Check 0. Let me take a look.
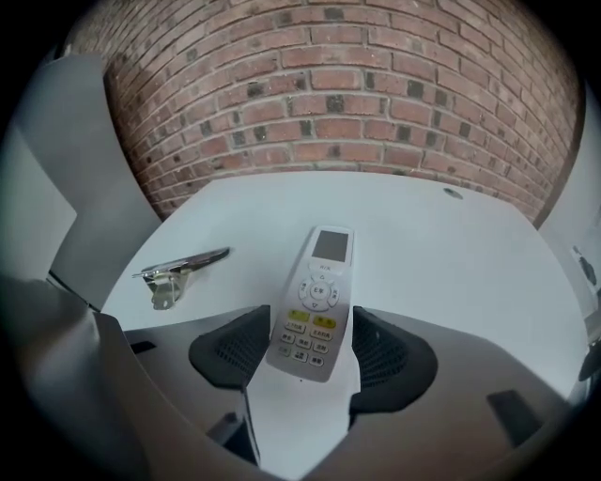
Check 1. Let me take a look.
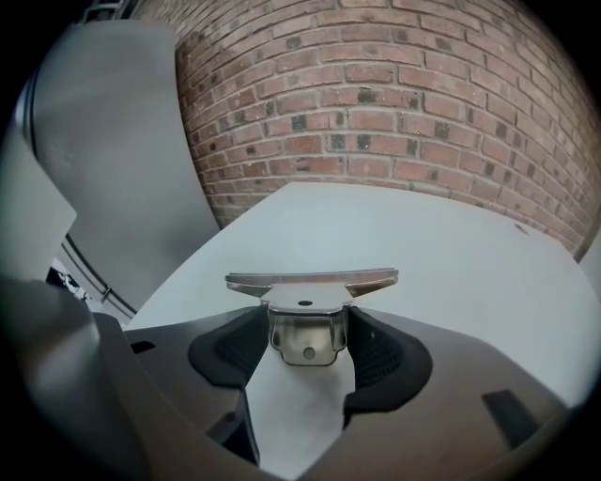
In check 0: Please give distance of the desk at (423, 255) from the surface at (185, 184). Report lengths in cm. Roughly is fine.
Around 72 cm.
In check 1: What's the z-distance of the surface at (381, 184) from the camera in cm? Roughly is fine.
Around 34 cm.
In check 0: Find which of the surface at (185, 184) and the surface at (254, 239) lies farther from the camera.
The surface at (185, 184).
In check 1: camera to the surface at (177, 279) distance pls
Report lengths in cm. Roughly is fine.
Around 14 cm.
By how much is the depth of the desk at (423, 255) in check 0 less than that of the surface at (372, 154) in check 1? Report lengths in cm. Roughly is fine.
15 cm.
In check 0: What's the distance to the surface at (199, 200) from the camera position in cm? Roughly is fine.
Around 31 cm.
